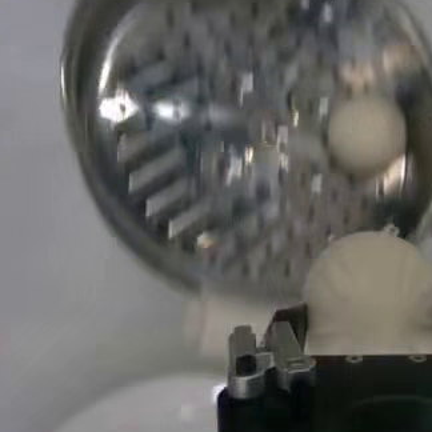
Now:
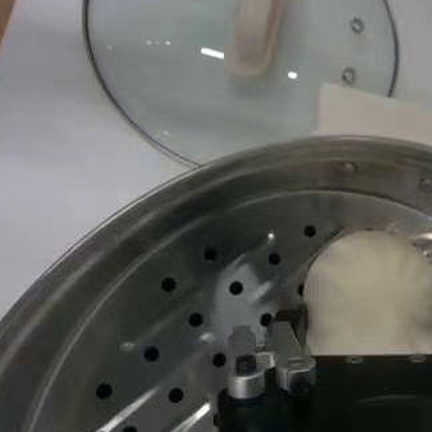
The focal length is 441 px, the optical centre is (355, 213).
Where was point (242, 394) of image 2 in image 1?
on the gripper
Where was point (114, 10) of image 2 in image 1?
out of view
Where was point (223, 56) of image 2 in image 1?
out of view
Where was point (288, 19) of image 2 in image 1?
out of view
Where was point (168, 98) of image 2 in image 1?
out of view
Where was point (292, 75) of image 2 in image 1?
out of view
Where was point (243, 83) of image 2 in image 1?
out of view
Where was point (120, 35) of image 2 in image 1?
out of view
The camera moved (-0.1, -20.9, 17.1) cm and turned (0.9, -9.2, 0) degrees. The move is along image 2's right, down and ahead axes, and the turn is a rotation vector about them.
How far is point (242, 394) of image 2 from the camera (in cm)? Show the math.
Same point in image 1: it moves with the camera, so can't triangulate
Depth by eye ≈ 14.2 cm
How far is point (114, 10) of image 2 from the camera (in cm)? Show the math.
Same point in image 1: out of view, so can't triangulate
Depth by eye ≈ 38.1 cm
